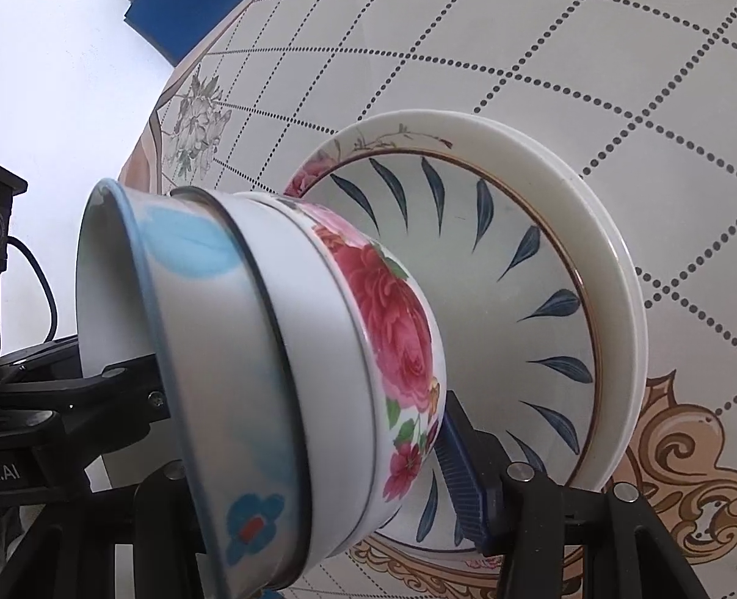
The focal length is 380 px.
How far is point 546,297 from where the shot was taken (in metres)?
0.12

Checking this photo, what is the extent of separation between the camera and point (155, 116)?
451 millimetres

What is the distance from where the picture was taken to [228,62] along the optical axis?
0.31m

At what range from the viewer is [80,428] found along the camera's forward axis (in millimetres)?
63

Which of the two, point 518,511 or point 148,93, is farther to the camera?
point 148,93

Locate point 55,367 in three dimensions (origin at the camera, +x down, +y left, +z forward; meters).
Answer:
(0.029, 0.132, 0.117)

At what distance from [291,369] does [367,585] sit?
0.967 ft

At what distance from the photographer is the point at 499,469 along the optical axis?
0.272 feet

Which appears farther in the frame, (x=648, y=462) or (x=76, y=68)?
(x=76, y=68)

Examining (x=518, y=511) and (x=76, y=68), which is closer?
(x=518, y=511)

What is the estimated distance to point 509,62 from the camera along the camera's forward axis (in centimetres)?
14.1

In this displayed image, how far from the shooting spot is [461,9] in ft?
0.49

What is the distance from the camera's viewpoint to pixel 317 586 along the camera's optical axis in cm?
30.2

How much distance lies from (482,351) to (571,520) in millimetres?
87

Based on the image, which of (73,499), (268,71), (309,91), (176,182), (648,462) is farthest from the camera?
(176,182)

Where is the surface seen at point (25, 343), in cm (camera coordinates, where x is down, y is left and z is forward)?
(9.3, 71.9, 54.2)

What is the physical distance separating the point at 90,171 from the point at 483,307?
2.909 feet

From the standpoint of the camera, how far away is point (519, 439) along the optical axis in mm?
135

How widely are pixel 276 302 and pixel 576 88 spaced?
5.95 inches

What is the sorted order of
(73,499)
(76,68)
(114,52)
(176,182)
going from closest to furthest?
1. (73,499)
2. (176,182)
3. (76,68)
4. (114,52)

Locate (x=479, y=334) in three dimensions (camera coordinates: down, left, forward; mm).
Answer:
(14, -45, 149)

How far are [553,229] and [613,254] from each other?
0.79 inches

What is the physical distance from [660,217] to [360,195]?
131 mm
